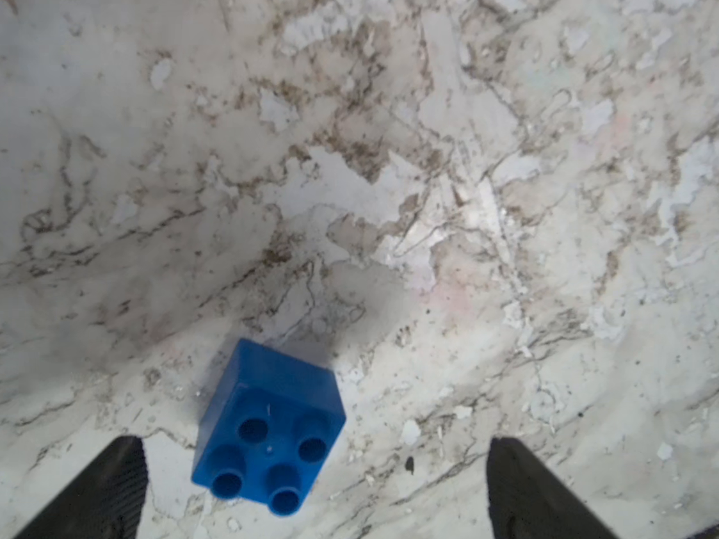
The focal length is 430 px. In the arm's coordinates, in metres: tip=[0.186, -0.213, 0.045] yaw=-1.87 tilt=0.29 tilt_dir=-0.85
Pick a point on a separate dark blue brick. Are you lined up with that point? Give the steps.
Separate dark blue brick: pixel (273, 420)
Where the gripper would land: (302, 409)
Offset right in the image ~ -0.007 m
Offset up in the image ~ -0.001 m
Image right, in the arm's axes = (cos(yaw), sin(yaw)) = (cos(-1.87), sin(-1.87)) = (-0.295, -0.956)
Image up, in the arm's axes = (-sin(yaw), cos(yaw)) = (0.956, -0.295)
Move = offset right * image right + offset up * image up = -0.007 * (-0.295, -0.956) + (-0.001) * (0.956, -0.295) = (0.001, 0.007) m
New position = tip + move = (0.186, -0.213) + (0.001, 0.007) = (0.187, -0.206) m
Length of the move = sqrt(0.001**2 + 0.007**2) = 0.007 m
Lined up (within 0.02 m)? 0.007 < 0.02, so yes
